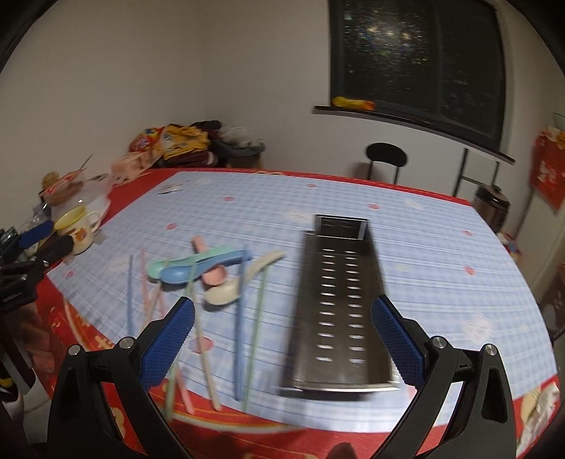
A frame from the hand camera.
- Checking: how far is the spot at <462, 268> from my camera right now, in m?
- about 0.302 m
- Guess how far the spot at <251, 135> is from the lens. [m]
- about 1.128 m
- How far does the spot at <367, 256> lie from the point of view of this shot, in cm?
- about 31.9 cm
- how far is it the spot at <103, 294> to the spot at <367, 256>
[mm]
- about 440 mm
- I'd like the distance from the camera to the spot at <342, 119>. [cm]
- about 114.6 cm
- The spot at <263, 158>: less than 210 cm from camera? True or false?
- true
